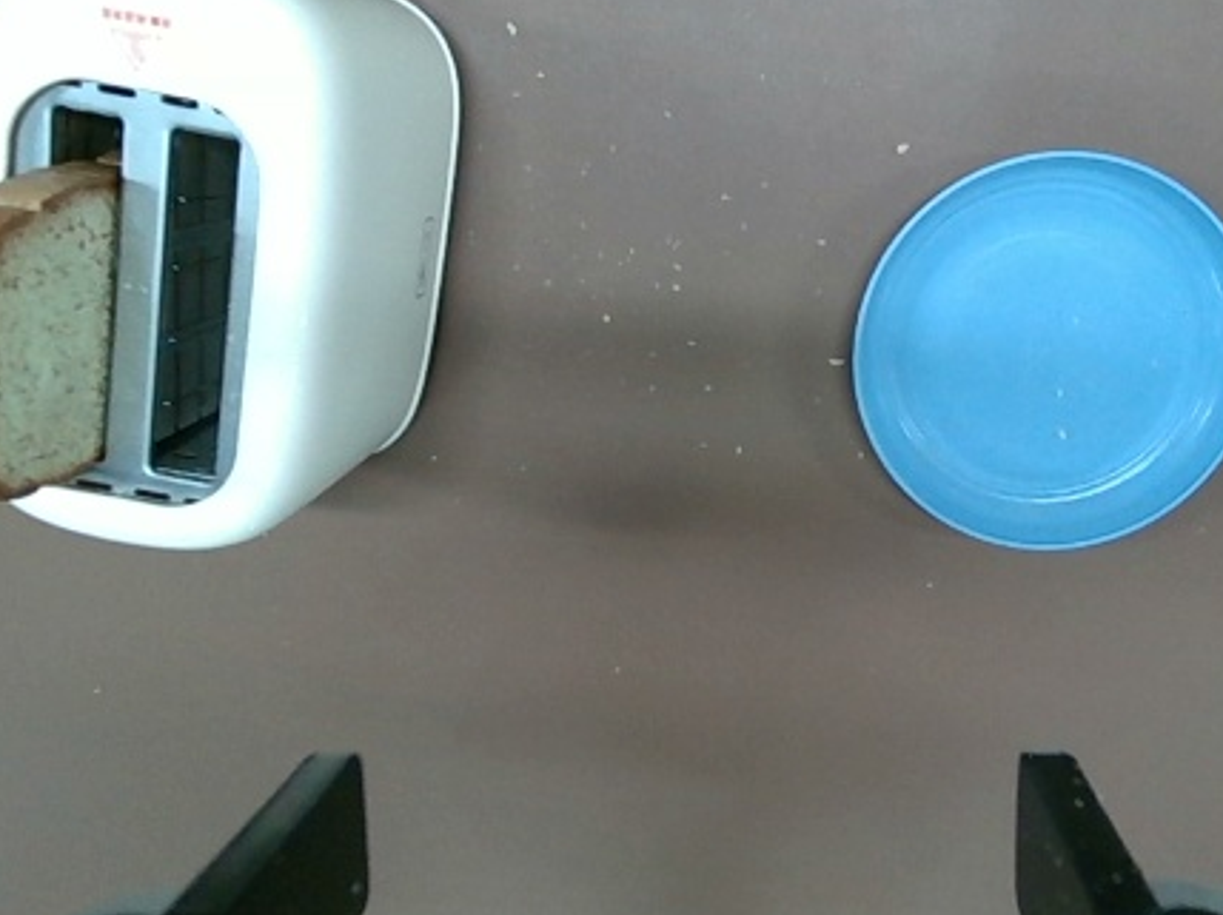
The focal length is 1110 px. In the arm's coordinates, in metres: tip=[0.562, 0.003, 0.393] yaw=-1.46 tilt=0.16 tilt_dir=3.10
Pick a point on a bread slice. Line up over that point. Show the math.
Bread slice: pixel (9, 275)
Going straight down, the gripper lands at: (762, 289)
Gap right in the image ≈ -0.228 m
Gap up in the image ≈ 0.049 m
Image right, in the arm's axes = (cos(yaw), sin(yaw)) = (cos(-1.46), sin(-1.46)) = (0.111, -0.994)
Image up, in the arm's axes = (-sin(yaw), cos(yaw)) = (0.994, 0.111)
Move = gap right · image right + gap up · image up = -0.228 · (0.111, -0.994) + 0.049 · (0.994, 0.111) = (0.023, 0.232) m
New position = tip + move = (0.562, 0.003) + (0.023, 0.232) = (0.585, 0.235) m
Length of the move = √(0.023² + 0.232²) = 0.233 m
Lined up before the move (within 0.02 m)? 0.233 ≥ 0.02, so no
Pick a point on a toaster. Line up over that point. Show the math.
Toaster: pixel (272, 92)
Going straight down, the gripper lands at: (762, 289)
Gap right in the image ≈ -0.163 m
Gap up in the image ≈ 0.101 m
Image right, in the arm's axes = (cos(yaw), sin(yaw)) = (cos(-1.46), sin(-1.46)) = (0.111, -0.994)
Image up, in the arm's axes = (-sin(yaw), cos(yaw)) = (0.994, 0.111)
Move = gap right · image right + gap up · image up = -0.163 · (0.111, -0.994) + 0.101 · (0.994, 0.111) = (0.082, 0.173) m
New position = tip + move = (0.562, 0.003) + (0.082, 0.173) = (0.644, 0.176) m
Length of the move = √(0.082² + 0.173²) = 0.191 m
Lined up before the move (within 0.02 m)? 0.191 ≥ 0.02, so no
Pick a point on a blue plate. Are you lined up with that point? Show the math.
Blue plate: pixel (1056, 360)
Going straight down, the gripper lands at: (762, 289)
Gap right in the image ≈ 0.147 m
Gap up in the image ≈ -0.038 m
Image right, in the arm's axes = (cos(yaw), sin(yaw)) = (cos(-1.46), sin(-1.46)) = (0.111, -0.994)
Image up, in the arm's axes = (-sin(yaw), cos(yaw)) = (0.994, 0.111)
Move = gap right · image right + gap up · image up = 0.147 · (0.111, -0.994) + (-0.038) · (0.994, 0.111) = (-0.021, -0.150) m
New position = tip + move = (0.562, 0.003) + (-0.021, -0.150) = (0.541, -0.147) m
Length of the move = √((-0.021)² + (-0.150)²) = 0.151 m
Lined up (within 0.02 m)? 0.151 ≥ 0.02, so no
